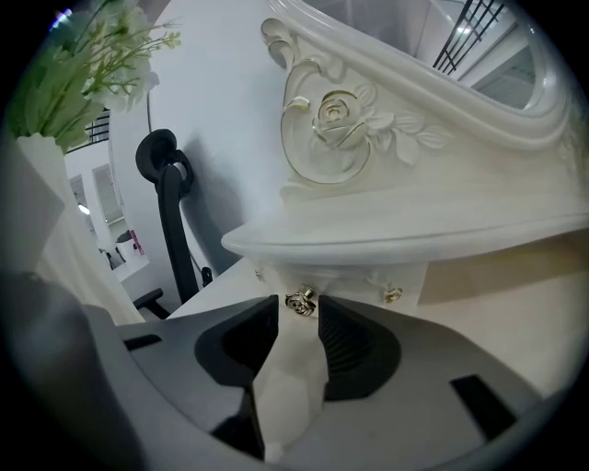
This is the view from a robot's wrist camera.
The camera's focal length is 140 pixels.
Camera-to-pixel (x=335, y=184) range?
176 millimetres
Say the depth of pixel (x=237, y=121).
240 millimetres
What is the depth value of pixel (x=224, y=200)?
364 millimetres
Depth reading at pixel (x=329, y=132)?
145 millimetres
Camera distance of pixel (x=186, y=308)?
181 millimetres
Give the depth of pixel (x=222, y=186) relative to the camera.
347 millimetres
